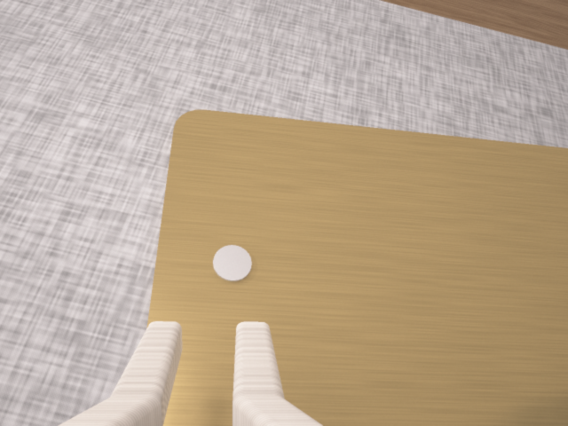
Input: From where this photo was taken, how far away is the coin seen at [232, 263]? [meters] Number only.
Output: 0.203
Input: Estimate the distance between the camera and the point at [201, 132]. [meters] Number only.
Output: 0.241
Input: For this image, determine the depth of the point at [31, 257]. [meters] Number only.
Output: 0.189
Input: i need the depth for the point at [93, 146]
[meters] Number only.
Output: 0.224
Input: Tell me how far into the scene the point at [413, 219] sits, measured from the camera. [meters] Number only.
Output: 0.240
